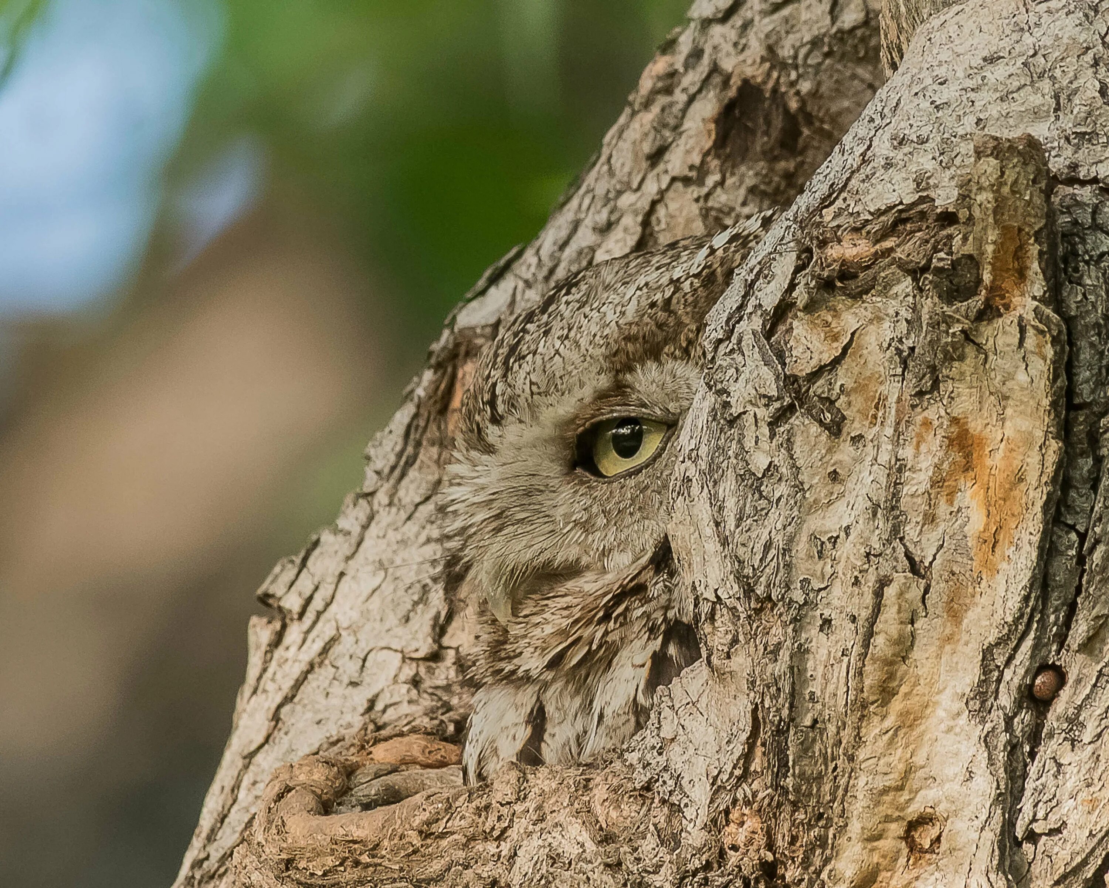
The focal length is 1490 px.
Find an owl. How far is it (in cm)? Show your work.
Position in the image: (579, 504)
Edges: (530, 762), (632, 255)
Apparent size = √((632 − 530)² + (762 − 255)²) = 517 px
Real size ≈ 8.5 cm
Distance = focal length × real size ÷ apparent size = 1490 × 8.5 ÷ 517 = 24.5 cm
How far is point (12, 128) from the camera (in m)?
0.340
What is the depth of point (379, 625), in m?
0.295
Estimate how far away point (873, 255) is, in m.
0.185
